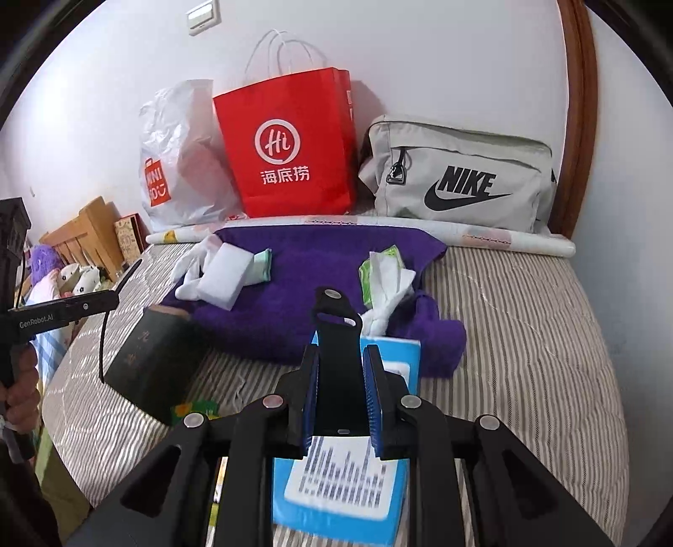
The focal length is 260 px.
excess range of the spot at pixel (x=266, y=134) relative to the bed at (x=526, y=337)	132 mm
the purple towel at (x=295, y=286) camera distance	340 mm
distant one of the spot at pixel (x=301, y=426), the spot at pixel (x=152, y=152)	the spot at pixel (x=152, y=152)
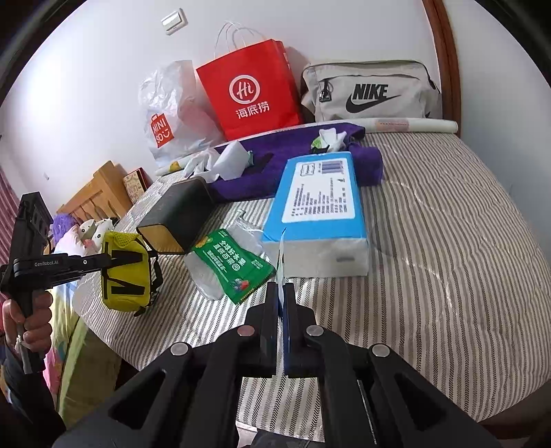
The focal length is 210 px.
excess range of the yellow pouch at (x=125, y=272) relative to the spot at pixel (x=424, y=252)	36 mm
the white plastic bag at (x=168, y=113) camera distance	472 mm
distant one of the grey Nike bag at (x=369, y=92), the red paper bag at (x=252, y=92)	the red paper bag
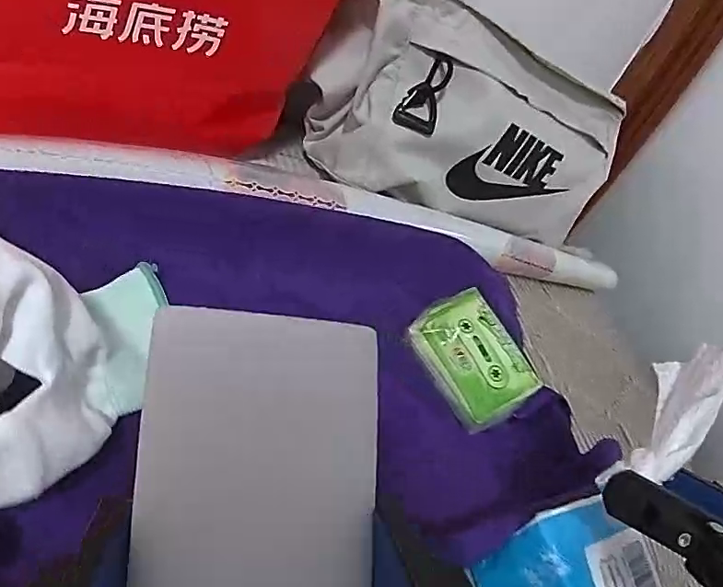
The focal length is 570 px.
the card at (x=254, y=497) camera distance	102 mm
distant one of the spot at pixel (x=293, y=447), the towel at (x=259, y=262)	the towel at (x=259, y=262)
